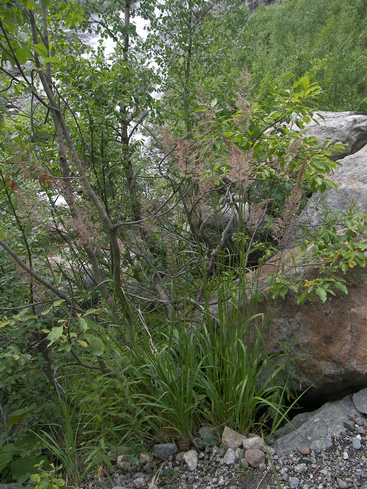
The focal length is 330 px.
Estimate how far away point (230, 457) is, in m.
1.780
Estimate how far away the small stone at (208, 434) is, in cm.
194.6
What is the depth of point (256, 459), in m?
1.747
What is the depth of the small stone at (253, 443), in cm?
183.9
